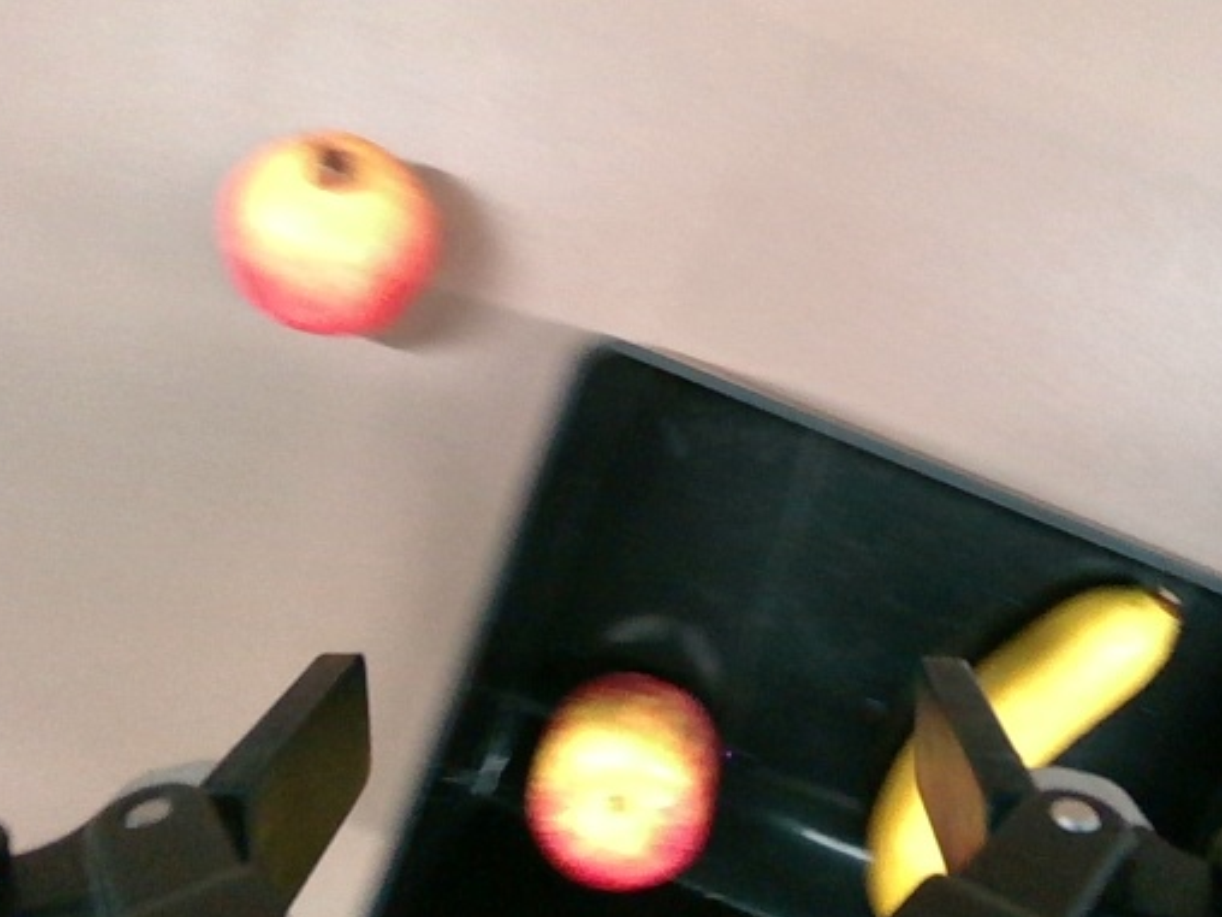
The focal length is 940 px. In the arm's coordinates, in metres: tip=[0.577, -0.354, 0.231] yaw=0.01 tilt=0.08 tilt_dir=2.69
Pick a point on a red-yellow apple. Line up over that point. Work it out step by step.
Red-yellow apple: pixel (619, 778)
Going straight down, the gripper lands at: (717, 470)
Error right in the image ~ -0.035 m
Error up in the image ~ -0.106 m
Image right, in the arm's axes = (cos(yaw), sin(yaw)) = (cos(0.01), sin(0.01)) = (1.000, 0.010)
Image up, in the arm's axes = (-sin(yaw), cos(yaw)) = (-0.010, 1.000)
Move = error right * image right + error up * image up = -0.035 * (1.000, 0.010) + (-0.106) * (-0.010, 1.000) = (-0.034, -0.106) m
New position = tip + move = (0.577, -0.354) + (-0.034, -0.106) = (0.543, -0.460) m
Distance to move = sqrt((-0.034)**2 + (-0.106)**2) = 0.111 m
Already lined up (within 0.02 m)? 0.111 >= 0.02, so no
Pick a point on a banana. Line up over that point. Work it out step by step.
Banana: pixel (1054, 670)
Going straight down, the gripper lands at: (717, 470)
Error right in the image ~ 0.130 m
Error up in the image ~ -0.070 m
Image right, in the arm's axes = (cos(yaw), sin(yaw)) = (cos(0.01), sin(0.01)) = (1.000, 0.010)
Image up, in the arm's axes = (-sin(yaw), cos(yaw)) = (-0.010, 1.000)
Move = error right * image right + error up * image up = 0.130 * (1.000, 0.010) + (-0.070) * (-0.010, 1.000) = (0.131, -0.069) m
New position = tip + move = (0.577, -0.354) + (0.131, -0.069) = (0.708, -0.423) m
Distance to move = sqrt(0.131**2 + (-0.069)**2) = 0.148 m
Already lined up (within 0.02 m)? 0.148 >= 0.02, so no
